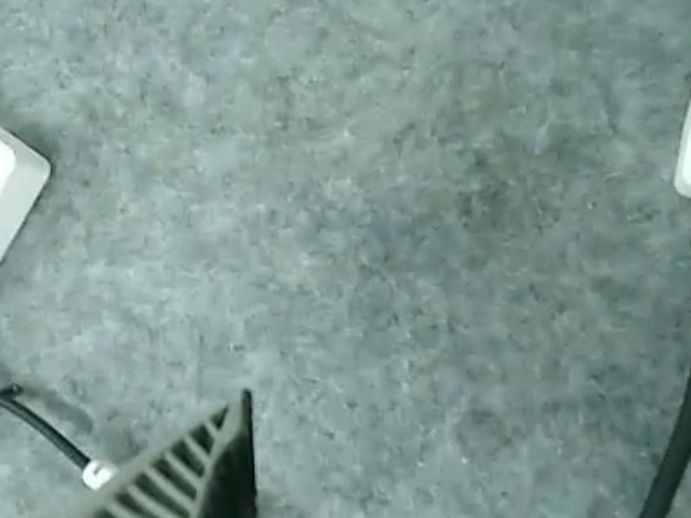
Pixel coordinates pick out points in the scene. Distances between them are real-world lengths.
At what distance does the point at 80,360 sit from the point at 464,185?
12.2 centimetres

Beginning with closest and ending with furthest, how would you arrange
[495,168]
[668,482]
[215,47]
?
[668,482]
[495,168]
[215,47]

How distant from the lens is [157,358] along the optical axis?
232 millimetres

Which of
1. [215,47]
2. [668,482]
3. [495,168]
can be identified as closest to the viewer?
[668,482]

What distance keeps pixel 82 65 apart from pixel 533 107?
0.136 m

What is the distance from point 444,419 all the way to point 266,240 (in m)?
0.070

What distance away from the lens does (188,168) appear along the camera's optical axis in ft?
0.783

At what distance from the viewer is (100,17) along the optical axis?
252 millimetres

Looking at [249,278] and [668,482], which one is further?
[249,278]

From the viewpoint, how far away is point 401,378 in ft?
0.710

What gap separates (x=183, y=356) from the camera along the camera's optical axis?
231mm

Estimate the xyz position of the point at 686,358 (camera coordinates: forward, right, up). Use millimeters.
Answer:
(202, 84, -25)

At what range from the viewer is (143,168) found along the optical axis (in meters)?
0.242

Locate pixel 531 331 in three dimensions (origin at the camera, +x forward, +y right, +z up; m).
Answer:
(0.211, 0.048, -0.019)

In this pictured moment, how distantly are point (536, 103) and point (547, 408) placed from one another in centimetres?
8.0

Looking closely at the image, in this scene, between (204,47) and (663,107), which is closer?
(663,107)

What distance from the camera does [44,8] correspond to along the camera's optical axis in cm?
25.7

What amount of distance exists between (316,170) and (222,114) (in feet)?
0.111

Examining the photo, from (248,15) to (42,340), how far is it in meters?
0.114

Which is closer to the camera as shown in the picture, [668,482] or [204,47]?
[668,482]

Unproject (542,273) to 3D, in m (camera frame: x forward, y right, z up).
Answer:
(0.213, 0.051, -0.004)

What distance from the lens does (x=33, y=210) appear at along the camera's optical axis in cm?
24.9

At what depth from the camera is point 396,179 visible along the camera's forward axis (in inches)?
8.84
